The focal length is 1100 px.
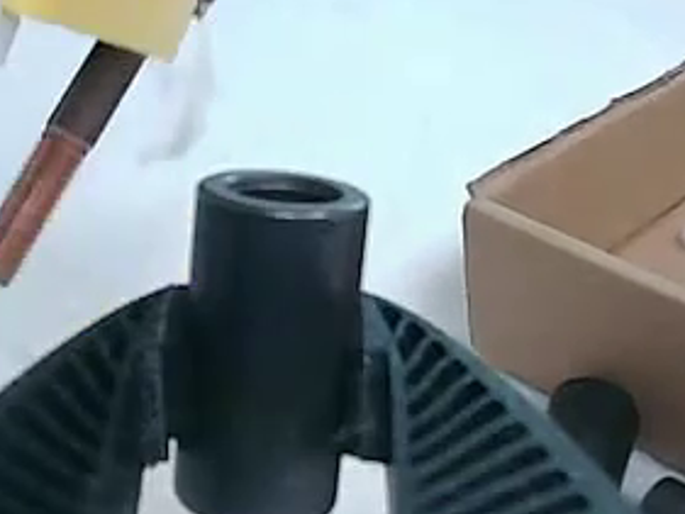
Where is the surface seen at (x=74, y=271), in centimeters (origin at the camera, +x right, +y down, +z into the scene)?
(-7.8, 0.4, 32.0)

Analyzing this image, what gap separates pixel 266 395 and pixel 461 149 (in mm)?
256

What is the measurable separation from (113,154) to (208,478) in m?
0.272

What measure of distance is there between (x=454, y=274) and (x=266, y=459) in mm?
187

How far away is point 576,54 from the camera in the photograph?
1.408ft

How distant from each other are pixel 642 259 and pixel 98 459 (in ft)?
0.714

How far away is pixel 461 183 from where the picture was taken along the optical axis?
34.7 cm

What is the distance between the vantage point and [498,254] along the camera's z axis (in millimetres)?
246

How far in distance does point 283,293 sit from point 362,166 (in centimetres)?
24.6

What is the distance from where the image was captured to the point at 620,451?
0.224 m

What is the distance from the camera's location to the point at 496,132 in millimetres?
377

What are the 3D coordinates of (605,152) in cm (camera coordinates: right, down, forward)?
(6.8, -2.7, 28.3)

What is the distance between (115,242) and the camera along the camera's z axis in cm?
33.4

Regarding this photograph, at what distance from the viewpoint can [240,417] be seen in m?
0.123

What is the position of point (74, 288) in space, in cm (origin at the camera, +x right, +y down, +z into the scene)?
(-7.6, 0.9, 31.4)

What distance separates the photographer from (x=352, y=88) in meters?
0.414

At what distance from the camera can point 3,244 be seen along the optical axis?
0.185 meters

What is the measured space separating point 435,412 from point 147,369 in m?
0.031
